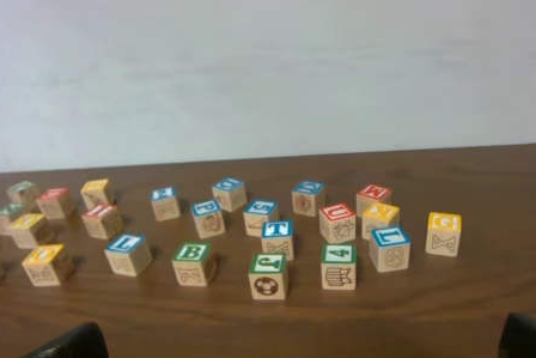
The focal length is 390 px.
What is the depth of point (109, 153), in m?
0.64
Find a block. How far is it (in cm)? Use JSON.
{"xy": [268, 275], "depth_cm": 33.5}
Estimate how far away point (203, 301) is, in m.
0.35
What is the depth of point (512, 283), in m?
0.34
